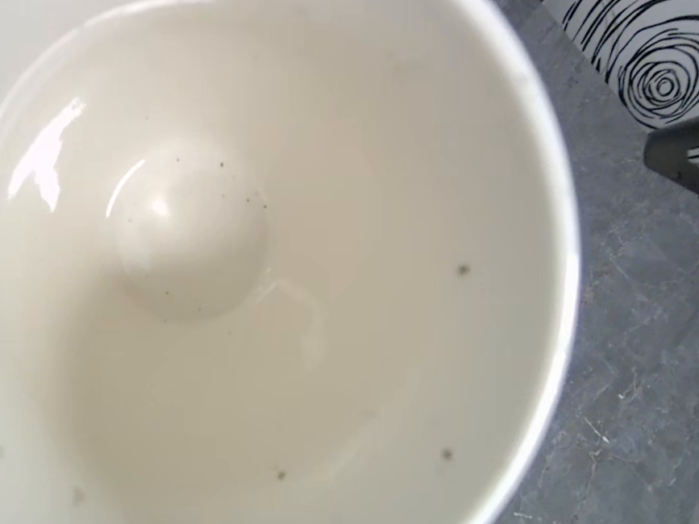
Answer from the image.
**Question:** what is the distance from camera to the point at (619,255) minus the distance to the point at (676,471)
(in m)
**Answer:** 0.102 metres

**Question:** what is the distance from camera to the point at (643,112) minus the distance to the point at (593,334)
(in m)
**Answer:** 0.265 metres

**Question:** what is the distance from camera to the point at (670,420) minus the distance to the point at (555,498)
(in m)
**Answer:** 0.098 metres

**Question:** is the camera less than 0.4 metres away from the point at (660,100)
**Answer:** No

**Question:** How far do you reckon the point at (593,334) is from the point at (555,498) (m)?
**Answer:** 0.164 metres

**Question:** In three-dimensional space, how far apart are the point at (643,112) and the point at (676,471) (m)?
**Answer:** 0.474 metres

